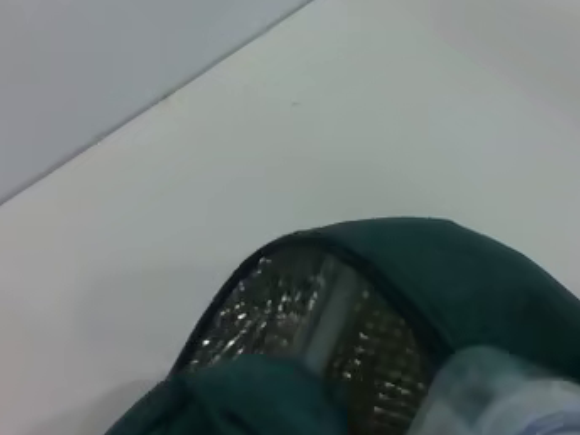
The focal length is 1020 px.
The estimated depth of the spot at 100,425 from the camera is 40 cm.
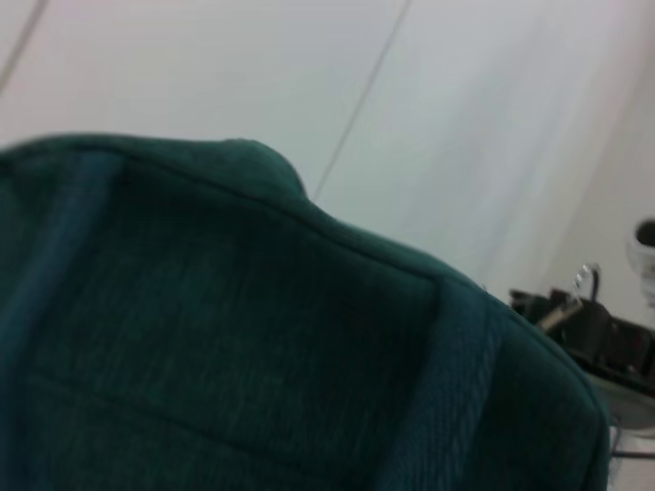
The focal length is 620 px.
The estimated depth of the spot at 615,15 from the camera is 131 cm.
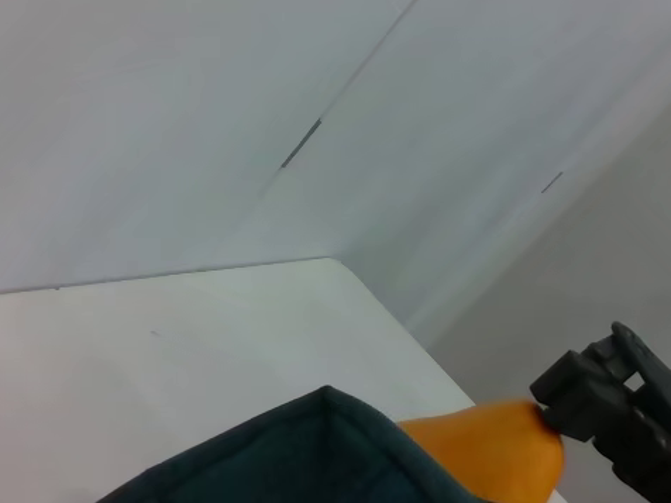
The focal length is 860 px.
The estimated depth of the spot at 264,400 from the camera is 57 cm.
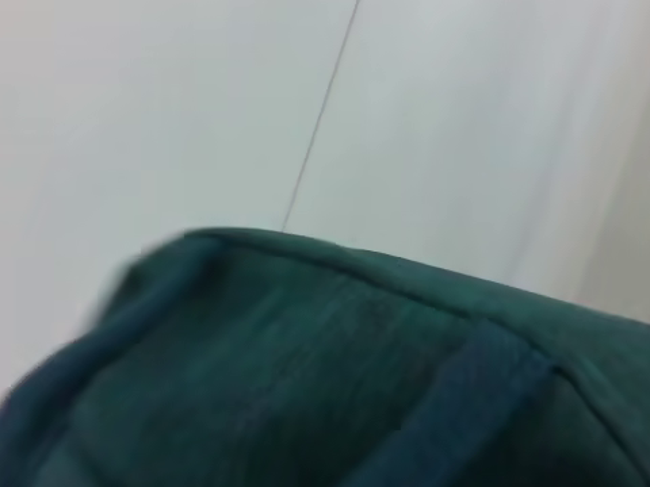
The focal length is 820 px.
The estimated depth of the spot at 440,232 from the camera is 98 cm.
